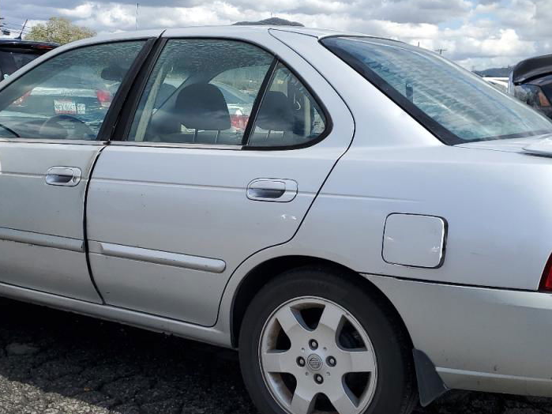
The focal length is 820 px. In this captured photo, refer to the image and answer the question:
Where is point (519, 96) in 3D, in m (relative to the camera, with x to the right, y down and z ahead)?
(1.68, -0.75, 5.79)

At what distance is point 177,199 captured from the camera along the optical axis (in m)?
3.22

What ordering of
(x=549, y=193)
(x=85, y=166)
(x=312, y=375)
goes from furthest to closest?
(x=85, y=166) > (x=312, y=375) > (x=549, y=193)

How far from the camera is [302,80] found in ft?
10.3

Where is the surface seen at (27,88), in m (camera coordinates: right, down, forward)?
(-1.22, -0.58, 4.03)

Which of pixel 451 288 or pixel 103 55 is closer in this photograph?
pixel 451 288

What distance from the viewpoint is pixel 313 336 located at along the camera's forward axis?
9.69 ft

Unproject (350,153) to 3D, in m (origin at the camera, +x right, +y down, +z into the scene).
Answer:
(0.26, -0.19, 2.91)

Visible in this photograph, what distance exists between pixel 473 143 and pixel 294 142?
0.64 m

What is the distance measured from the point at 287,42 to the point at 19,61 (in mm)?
7138

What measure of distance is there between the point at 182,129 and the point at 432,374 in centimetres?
144

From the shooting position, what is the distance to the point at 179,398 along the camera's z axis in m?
3.52

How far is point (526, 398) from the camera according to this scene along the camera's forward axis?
3.58 m

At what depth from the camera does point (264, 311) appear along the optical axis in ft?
9.97

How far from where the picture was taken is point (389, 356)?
278 cm

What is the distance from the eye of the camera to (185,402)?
11.4ft

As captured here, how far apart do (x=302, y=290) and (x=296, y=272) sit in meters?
0.07

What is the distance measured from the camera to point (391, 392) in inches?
110

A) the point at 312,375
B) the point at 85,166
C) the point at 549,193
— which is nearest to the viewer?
the point at 549,193

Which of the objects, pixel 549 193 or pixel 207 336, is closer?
pixel 549 193

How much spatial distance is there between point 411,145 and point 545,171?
0.47 metres

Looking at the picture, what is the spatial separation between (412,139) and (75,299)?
1.74 metres

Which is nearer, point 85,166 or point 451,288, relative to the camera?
point 451,288
